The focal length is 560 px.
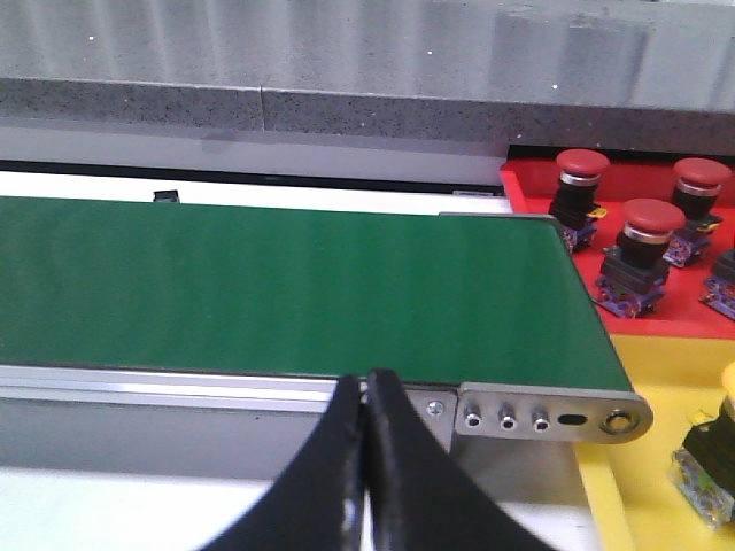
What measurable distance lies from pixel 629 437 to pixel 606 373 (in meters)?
0.03

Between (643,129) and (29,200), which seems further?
(643,129)

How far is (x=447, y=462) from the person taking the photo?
3.15 inches

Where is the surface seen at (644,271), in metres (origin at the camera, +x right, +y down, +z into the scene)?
(0.178, 0.006, 0.361)

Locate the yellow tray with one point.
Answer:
(625, 505)

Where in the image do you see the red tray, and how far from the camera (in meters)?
[540, 189], 0.527 meters

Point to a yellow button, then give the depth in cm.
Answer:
(714, 460), 25.3 cm

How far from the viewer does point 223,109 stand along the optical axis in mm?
502

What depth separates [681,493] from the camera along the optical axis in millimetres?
273

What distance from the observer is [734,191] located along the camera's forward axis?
0.51 m

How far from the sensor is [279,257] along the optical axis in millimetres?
320

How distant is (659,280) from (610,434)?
0.16m

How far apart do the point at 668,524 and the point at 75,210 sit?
36.8cm

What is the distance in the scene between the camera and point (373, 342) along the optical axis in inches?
10.32

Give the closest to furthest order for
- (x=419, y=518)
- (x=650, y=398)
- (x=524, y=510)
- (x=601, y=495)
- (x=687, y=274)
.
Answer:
1. (x=419, y=518)
2. (x=601, y=495)
3. (x=524, y=510)
4. (x=650, y=398)
5. (x=687, y=274)

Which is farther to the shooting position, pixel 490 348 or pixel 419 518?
pixel 490 348

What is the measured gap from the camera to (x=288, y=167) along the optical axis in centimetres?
55.1

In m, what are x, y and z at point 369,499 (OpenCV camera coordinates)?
(0.001, 0.039, 0.093)

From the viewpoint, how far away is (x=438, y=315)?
0.919 feet

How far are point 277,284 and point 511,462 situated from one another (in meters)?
0.15
